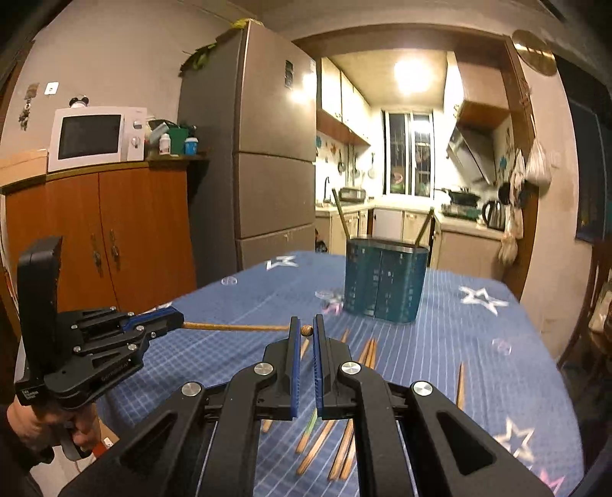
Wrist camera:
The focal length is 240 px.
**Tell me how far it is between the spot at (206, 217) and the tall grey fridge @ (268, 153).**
405 millimeters

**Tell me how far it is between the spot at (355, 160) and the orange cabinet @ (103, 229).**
3305 millimeters

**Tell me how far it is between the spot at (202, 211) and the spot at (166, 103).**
751 millimeters

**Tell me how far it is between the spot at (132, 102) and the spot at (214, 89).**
480 millimeters

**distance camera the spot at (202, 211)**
1026 millimeters

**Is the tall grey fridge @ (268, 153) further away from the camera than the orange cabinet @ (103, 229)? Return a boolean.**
true

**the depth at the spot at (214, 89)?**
829 millimeters

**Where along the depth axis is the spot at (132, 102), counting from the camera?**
769 millimeters

